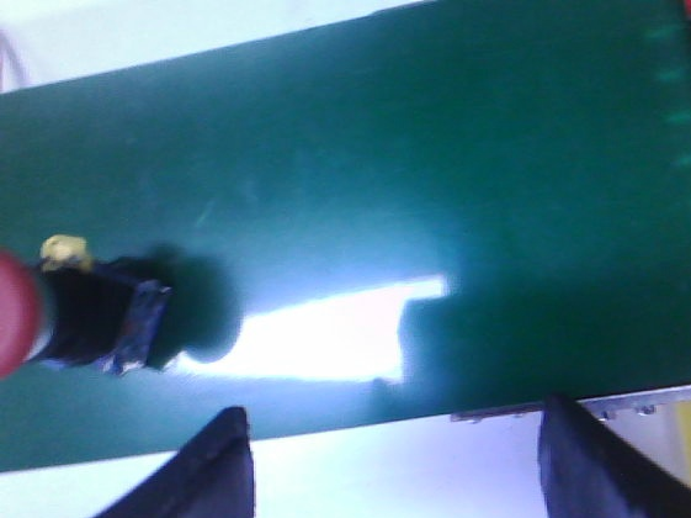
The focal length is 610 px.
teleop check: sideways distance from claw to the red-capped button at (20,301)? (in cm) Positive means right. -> -10.0
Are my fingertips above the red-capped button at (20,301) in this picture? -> no
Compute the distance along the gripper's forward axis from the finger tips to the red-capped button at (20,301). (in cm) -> 4.9
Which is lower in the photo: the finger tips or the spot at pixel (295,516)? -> the spot at pixel (295,516)
